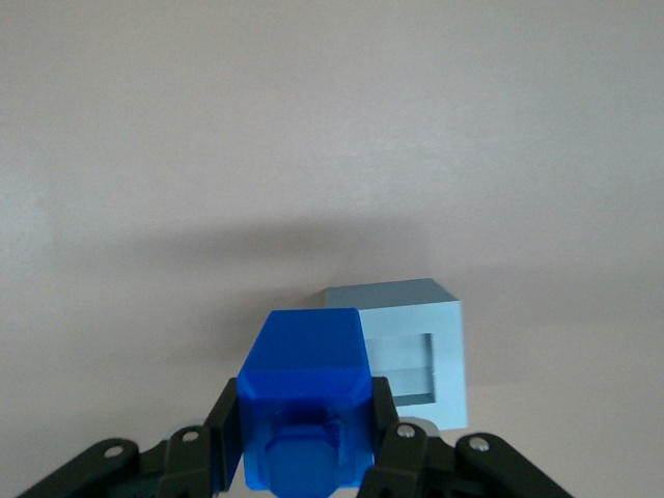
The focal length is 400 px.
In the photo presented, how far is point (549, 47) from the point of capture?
32.0cm

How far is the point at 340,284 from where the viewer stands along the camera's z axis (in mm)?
342

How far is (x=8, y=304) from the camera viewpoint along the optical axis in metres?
0.34

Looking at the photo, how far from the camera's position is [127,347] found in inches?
13.67

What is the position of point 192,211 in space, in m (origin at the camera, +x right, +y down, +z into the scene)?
(-0.121, -0.032, 0.334)

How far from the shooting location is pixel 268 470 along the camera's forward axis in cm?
12.4

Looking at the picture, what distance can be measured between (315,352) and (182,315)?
0.23 meters

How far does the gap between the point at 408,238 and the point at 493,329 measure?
0.363 feet

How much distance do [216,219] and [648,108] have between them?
0.37 metres

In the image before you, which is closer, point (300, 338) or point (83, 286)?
point (300, 338)

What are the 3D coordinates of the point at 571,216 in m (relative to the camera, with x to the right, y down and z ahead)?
(0.199, -0.028, 0.337)

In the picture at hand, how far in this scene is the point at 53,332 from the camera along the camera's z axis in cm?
34.5

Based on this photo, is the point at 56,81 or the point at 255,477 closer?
the point at 255,477

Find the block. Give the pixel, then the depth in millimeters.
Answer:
(307, 399), 134 millimeters

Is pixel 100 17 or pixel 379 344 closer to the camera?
pixel 379 344

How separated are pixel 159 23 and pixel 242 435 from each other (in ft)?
1.06

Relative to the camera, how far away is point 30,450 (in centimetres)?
35.8

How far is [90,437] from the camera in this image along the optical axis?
0.36 m
